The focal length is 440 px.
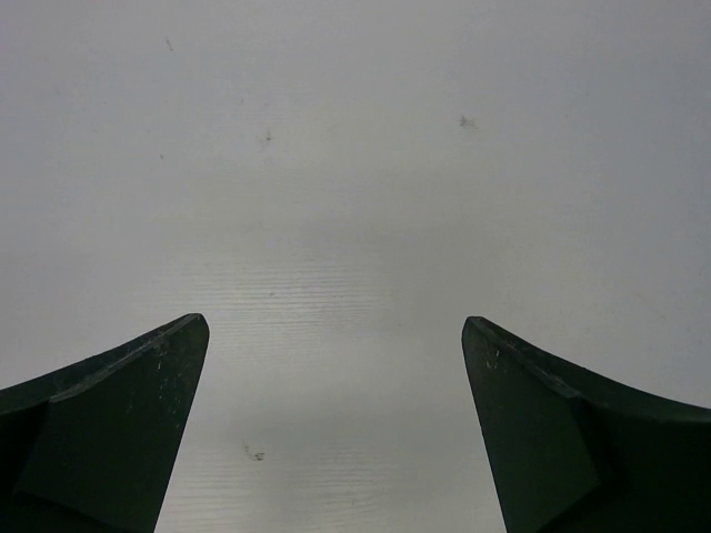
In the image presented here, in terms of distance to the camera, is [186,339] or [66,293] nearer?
[186,339]

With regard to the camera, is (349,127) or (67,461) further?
(349,127)

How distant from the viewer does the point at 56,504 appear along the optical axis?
7.6 centimetres

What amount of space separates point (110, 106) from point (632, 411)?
44.4 centimetres

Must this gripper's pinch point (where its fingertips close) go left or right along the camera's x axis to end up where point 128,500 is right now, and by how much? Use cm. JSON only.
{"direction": "left", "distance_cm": 4.6}

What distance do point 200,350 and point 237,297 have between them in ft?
0.727

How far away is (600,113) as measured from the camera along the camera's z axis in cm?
44.4

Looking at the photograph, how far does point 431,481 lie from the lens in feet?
1.150

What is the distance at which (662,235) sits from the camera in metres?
0.423

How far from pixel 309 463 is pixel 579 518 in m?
0.296

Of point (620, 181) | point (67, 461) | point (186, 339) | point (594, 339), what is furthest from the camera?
point (620, 181)

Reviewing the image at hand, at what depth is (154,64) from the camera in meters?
0.398

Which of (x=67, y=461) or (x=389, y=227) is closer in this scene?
(x=67, y=461)

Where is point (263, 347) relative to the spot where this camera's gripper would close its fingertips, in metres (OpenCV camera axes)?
(-0.066, 0.044, 0.208)

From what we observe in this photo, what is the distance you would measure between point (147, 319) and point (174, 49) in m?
0.253

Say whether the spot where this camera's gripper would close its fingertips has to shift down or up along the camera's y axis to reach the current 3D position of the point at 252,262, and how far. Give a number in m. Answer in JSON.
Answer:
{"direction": "up", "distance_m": 0.026}

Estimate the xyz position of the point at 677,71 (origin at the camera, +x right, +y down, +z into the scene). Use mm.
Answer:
(354, -219, 467)

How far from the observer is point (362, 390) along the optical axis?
35.9 cm

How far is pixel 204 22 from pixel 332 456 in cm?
41.3

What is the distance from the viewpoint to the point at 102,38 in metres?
0.397

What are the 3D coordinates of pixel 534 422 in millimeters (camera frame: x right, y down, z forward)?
(39, 32, 92)

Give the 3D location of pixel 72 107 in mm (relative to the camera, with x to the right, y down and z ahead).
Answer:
(-247, -148, 380)

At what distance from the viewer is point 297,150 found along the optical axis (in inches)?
15.59

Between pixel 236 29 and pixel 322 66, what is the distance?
9.1cm

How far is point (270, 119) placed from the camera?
39.9 centimetres

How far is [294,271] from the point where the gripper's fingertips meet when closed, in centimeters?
22.8

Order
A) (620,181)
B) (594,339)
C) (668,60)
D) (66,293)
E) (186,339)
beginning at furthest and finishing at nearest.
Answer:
(668,60), (620,181), (594,339), (66,293), (186,339)
